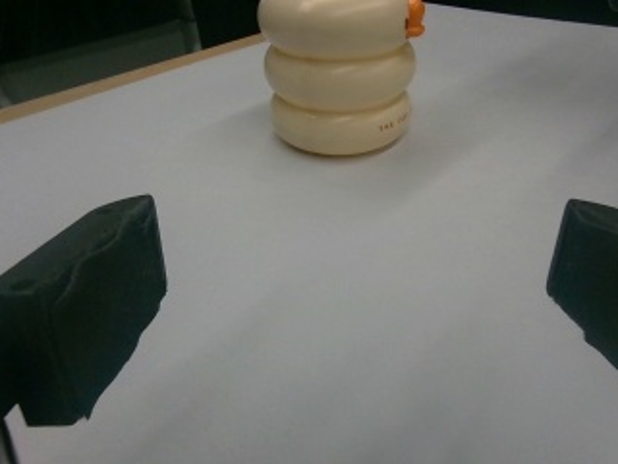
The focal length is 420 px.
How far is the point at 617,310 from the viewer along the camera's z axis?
0.070 metres

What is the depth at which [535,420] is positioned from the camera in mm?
143

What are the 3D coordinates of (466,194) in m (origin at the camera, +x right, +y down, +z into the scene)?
(0.096, -0.023, 0.252)

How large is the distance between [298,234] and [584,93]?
1.034ft

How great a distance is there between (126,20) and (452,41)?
1584 millimetres

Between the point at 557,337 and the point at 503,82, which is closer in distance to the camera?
the point at 557,337

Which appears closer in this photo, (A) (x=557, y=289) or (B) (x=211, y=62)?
(A) (x=557, y=289)

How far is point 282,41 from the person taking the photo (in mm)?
252

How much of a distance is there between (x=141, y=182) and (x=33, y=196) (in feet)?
0.223

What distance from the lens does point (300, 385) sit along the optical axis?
160 millimetres

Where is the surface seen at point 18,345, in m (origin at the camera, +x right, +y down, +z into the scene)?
(-0.042, 0.016, 0.062)

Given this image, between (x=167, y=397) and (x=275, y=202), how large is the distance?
0.131 m

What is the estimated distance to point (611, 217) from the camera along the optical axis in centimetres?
7.4

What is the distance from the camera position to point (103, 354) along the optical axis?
0.073 metres

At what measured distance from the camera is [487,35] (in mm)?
517

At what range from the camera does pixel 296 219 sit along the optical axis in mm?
242

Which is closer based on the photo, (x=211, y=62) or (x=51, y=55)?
(x=211, y=62)
